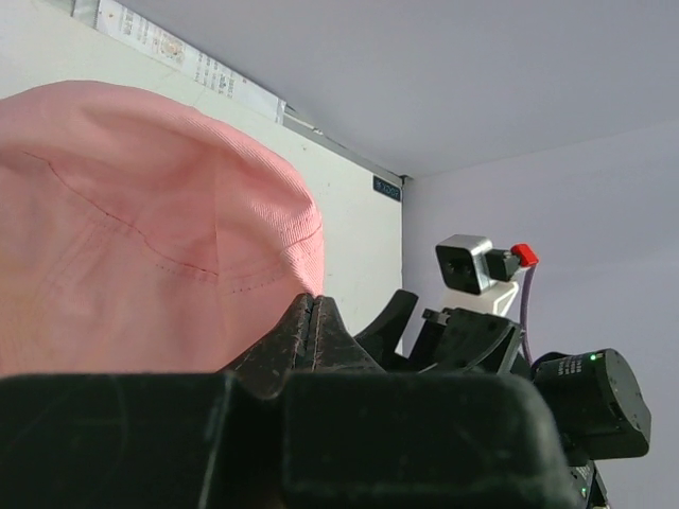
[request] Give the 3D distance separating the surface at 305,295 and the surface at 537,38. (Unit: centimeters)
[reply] 56.7 centimeters.
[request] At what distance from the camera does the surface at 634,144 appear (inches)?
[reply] 29.3 inches.
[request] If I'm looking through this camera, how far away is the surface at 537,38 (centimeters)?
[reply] 53.7 centimeters.
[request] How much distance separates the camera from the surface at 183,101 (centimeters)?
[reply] 56.0 centimeters.
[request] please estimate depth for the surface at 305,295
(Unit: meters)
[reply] 0.142 meters.
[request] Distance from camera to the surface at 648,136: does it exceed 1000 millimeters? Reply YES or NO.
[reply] NO.
